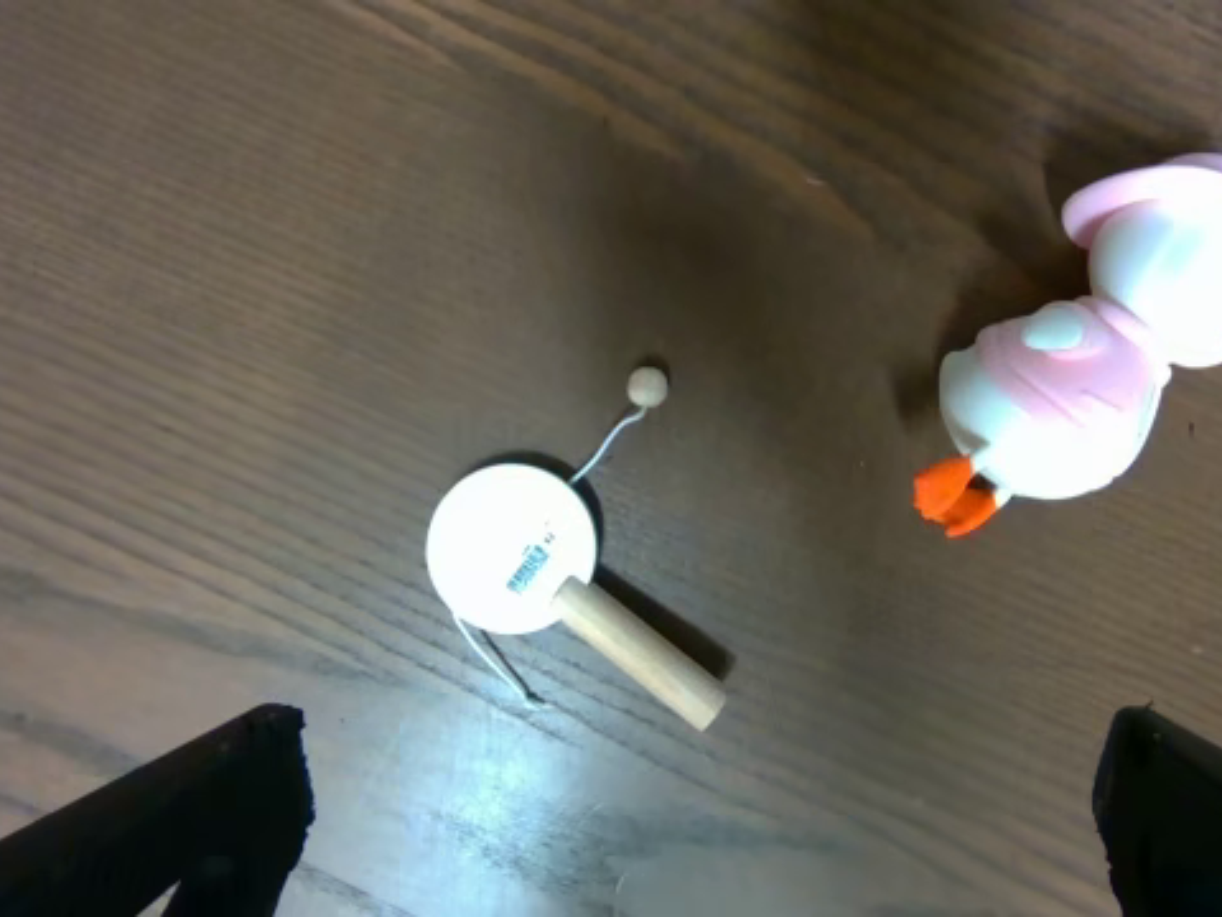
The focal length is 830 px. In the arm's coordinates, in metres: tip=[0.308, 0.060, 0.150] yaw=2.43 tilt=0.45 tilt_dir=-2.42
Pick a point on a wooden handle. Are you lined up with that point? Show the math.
Wooden handle: pixel (602, 622)
Spot straight below the gripper: (653, 565)
Offset right in the picture ≈ -0.015 m
Offset up in the picture ≈ -0.014 m
Picture right, in the arm's axes = (cos(yaw), sin(yaw)) = (cos(2.43), sin(2.43)) = (-0.757, 0.653)
Picture up, in the arm's axes = (-sin(yaw), cos(yaw)) = (-0.653, -0.757)
Move = offset right × picture right + offset up × picture up = -0.015 × (-0.757, 0.653) + (-0.014) × (-0.653, -0.757) = (0.020, 0.001) m
New position = tip + move = (0.308, 0.060) + (0.020, 0.001) = (0.328, 0.061) m
Length of the move = √(0.020² + 0.001²) = 0.02002 m
Lined up (within 0.02 m)? 0.02002 ≥ 0.02, so no
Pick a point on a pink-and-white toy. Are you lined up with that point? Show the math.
Pink-and-white toy: pixel (1185, 227)
Spot straight below the gripper: (653, 565)
Offset right in the picture ≈ 0.134 m
Offset up in the picture ≈ 0.093 m
Picture right, in the arm's axes = (cos(yaw), sin(yaw)) = (cos(2.43), sin(2.43)) = (-0.757, 0.653)
Picture up, in the arm's axes = (-sin(yaw), cos(yaw)) = (-0.653, -0.757)
Move = offset right × picture right + offset up × picture up = 0.134 × (-0.757, 0.653) + 0.093 × (-0.653, -0.757) = (-0.162, 0.017) m
New position = tip + move = (0.308, 0.060) + (-0.162, 0.017) = (0.146, 0.077) m
Length of the move = √((-0.162)² + 0.017²) = 0.163 m
Lined up (within 0.02 m)? 0.163 ≥ 0.02, so no
